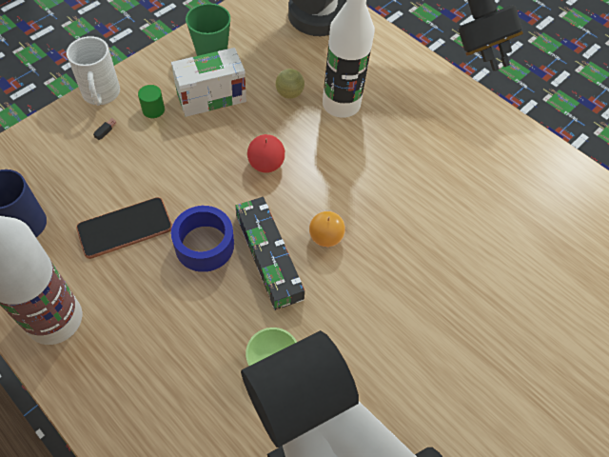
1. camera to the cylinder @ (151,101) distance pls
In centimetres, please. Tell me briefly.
Approximately 113.0 cm.
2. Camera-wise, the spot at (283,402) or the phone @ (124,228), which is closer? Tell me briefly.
That's the spot at (283,402).
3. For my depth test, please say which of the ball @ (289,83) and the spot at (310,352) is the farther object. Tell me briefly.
The ball @ (289,83), it's more distant.
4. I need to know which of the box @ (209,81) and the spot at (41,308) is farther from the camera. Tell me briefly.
I think the box @ (209,81).
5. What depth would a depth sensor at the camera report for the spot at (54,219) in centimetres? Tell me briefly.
I'd estimate 104.6 cm.
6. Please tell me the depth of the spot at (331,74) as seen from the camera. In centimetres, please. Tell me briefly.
111.3 cm.
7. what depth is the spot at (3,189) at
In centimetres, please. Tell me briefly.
Maybe 100.0 cm.
